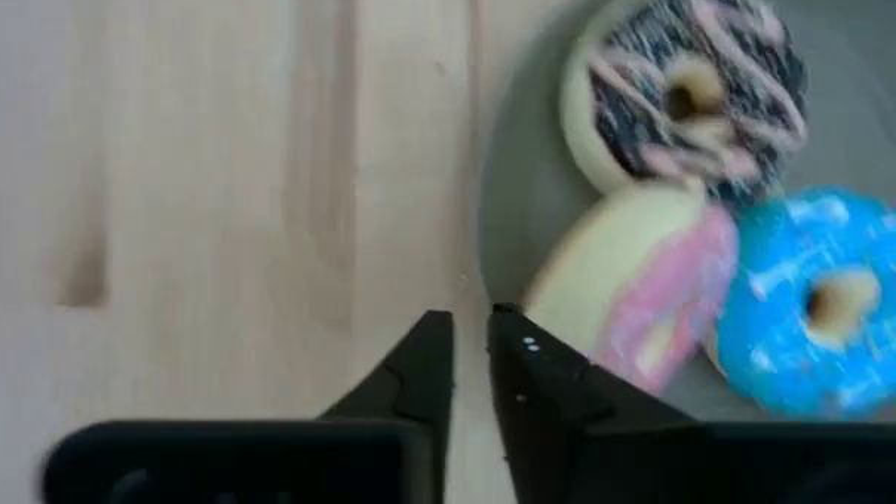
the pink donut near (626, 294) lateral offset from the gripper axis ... Right 5.0 centimeters
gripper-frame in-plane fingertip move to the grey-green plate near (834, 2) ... Right 15.4 centimeters and up 7.7 centimeters
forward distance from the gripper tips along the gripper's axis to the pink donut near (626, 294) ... 3.4 centimeters
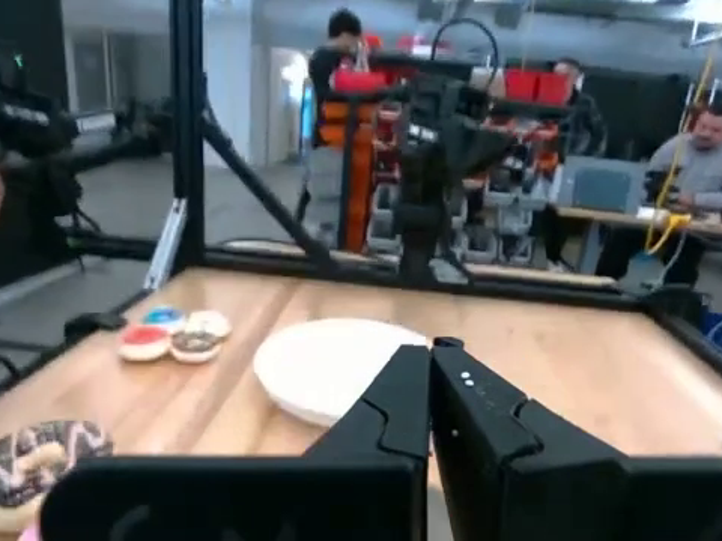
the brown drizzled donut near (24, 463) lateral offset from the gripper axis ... Left 23.5 centimeters
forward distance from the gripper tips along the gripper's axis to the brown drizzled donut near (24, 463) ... 14.7 centimeters
